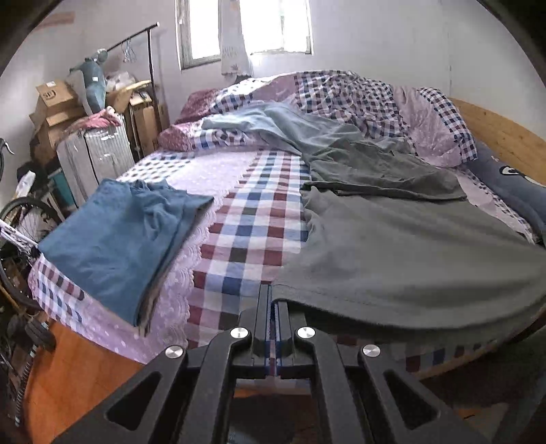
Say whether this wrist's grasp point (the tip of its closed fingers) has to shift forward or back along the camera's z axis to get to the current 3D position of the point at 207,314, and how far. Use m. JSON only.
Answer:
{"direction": "forward", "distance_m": 0.123}

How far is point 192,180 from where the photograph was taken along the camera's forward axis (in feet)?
1.74

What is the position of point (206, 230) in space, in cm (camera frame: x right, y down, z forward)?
(-10.0, -1.1, 33.1)

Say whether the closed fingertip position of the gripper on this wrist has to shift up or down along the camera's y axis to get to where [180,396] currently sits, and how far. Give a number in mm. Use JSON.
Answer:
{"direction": "down", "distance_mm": 18}

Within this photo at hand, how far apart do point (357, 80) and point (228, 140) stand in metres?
0.84

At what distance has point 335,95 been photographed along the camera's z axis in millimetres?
791

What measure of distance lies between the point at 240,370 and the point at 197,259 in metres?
0.25

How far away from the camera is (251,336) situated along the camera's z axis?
0.08 metres

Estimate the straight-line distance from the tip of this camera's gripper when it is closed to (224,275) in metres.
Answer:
0.16

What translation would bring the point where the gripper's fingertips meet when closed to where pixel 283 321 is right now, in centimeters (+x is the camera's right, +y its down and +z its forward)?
(0.7, 0.3, -4.0)

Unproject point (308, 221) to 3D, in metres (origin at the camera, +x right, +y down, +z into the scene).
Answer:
(0.062, -0.024, 0.324)

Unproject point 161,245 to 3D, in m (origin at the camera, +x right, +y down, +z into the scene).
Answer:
(-0.155, 0.012, 0.277)

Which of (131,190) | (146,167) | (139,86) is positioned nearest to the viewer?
(131,190)

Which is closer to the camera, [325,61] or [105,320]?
[105,320]

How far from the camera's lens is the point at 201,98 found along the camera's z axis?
39.89 inches

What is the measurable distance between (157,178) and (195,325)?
20.47 inches

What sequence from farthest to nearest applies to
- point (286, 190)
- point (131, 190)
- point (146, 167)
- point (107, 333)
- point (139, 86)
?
point (139, 86)
point (146, 167)
point (286, 190)
point (131, 190)
point (107, 333)

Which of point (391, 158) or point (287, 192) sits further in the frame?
point (391, 158)

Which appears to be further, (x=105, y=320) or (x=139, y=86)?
(x=139, y=86)

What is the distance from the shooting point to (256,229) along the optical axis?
0.33m

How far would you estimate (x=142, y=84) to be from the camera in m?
0.95

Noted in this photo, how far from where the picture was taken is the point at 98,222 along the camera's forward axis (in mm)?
325

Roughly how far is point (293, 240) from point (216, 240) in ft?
0.39

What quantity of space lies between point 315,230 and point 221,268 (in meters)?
0.14

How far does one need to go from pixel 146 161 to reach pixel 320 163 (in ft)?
2.38

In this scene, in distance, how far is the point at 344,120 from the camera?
0.73 m

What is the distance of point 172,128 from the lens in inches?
32.18
